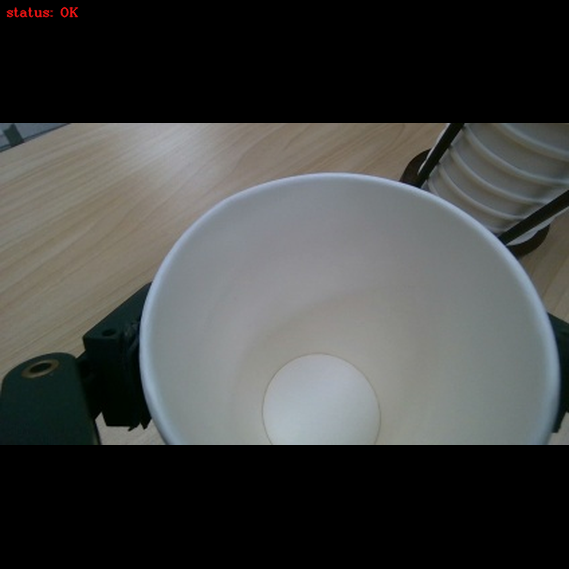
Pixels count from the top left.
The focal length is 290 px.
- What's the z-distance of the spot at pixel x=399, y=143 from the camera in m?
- around 0.253 meters
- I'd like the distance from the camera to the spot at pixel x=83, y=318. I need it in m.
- around 0.175 meters
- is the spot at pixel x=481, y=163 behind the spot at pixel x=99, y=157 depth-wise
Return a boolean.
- false
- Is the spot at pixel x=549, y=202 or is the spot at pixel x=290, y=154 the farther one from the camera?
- the spot at pixel x=290, y=154
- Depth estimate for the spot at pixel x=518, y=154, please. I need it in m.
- around 0.139 meters
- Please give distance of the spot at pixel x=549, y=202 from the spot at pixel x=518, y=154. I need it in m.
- around 0.032 meters
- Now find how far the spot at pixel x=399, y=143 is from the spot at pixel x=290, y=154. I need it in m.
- around 0.097 meters
